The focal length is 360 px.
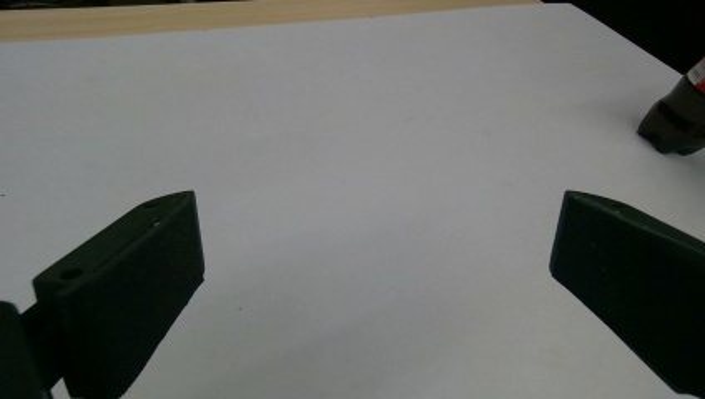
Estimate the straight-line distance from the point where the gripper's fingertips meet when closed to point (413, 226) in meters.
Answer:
0.15

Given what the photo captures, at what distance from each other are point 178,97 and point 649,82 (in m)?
0.56

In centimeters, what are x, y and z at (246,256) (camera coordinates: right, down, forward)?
(-6.3, 3.5, 21.7)

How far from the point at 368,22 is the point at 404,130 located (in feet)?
0.58

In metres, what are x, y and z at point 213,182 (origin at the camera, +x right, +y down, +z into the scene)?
(-0.093, -0.011, 0.244)

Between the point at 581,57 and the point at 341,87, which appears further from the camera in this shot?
the point at 581,57

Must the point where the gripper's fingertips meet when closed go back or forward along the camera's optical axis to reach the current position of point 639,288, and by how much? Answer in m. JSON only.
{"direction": "back", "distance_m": 0.039}

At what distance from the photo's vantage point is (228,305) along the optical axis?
197 mm

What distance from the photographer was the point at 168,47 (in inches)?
12.59

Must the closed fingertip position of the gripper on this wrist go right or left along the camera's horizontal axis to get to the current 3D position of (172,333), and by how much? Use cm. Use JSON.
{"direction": "left", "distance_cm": 10.2}

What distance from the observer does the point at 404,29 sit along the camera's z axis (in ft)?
1.39

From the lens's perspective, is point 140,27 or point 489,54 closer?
point 140,27

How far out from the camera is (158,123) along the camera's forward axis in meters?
0.27

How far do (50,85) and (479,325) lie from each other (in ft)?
1.14

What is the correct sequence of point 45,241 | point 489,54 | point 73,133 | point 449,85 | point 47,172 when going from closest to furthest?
point 45,241, point 47,172, point 73,133, point 449,85, point 489,54

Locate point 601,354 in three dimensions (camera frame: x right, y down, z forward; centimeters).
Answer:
(15.7, 9.8, 22.3)

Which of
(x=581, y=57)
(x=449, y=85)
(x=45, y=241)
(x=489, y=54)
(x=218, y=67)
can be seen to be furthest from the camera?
(x=581, y=57)

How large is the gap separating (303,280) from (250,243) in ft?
0.13

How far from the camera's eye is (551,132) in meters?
0.36

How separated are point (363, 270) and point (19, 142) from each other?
0.24 metres

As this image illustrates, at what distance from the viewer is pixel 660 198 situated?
327 millimetres

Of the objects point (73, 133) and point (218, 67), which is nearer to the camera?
point (73, 133)

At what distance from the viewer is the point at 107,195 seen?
0.22 metres

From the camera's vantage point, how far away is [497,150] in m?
0.32

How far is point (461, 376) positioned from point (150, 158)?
24.0 cm

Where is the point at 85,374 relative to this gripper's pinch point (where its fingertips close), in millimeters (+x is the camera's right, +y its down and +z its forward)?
(-54, 22, -54)

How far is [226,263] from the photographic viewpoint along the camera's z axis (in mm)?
212
